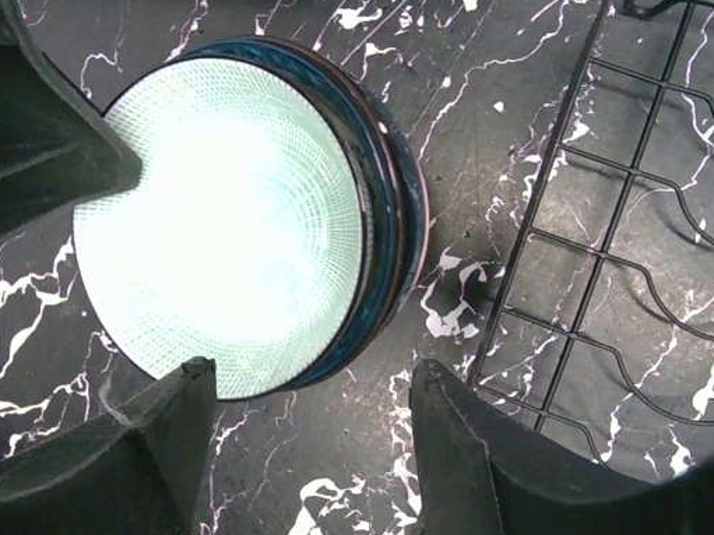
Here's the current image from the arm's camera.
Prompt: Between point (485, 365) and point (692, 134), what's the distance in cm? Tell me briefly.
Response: Taking depth into account, point (485, 365) and point (692, 134) are 13.4 cm apart.

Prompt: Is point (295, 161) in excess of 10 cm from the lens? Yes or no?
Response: yes

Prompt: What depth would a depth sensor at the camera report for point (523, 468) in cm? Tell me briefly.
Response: The camera sees point (523, 468) at a depth of 7.8 cm.

